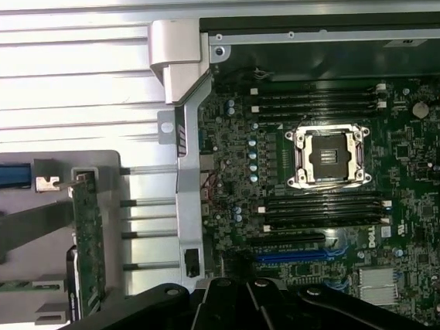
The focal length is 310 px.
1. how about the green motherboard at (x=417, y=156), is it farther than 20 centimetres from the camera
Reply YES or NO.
YES
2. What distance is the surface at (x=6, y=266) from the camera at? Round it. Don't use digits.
thirty-seven centimetres
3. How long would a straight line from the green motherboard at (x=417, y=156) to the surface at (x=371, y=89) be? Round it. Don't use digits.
ten centimetres
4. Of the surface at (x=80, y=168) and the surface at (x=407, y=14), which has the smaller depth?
the surface at (x=407, y=14)
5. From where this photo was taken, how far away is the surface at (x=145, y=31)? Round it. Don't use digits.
thirty-seven centimetres
